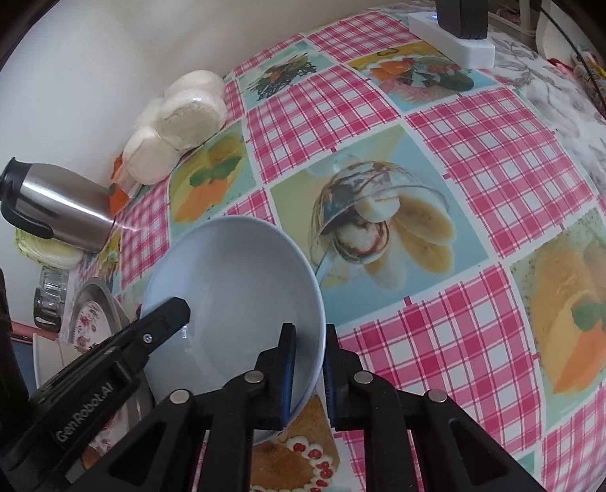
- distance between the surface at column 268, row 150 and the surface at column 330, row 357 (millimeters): 175
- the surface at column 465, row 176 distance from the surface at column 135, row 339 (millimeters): 215
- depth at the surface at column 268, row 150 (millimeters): 199
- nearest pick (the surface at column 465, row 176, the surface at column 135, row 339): surface at column 135, row 339
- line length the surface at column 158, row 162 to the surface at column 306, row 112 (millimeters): 185
